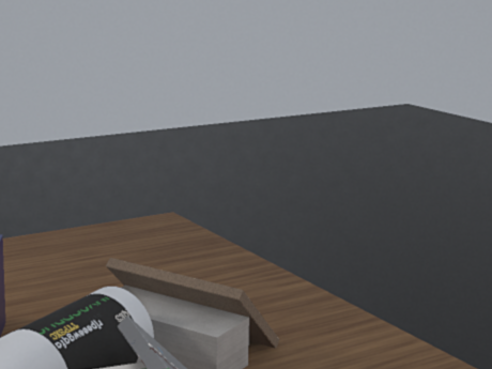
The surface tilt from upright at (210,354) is 0 degrees.
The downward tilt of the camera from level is 15 degrees.
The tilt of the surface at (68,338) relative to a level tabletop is 36 degrees.
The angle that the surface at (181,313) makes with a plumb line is 90 degrees.
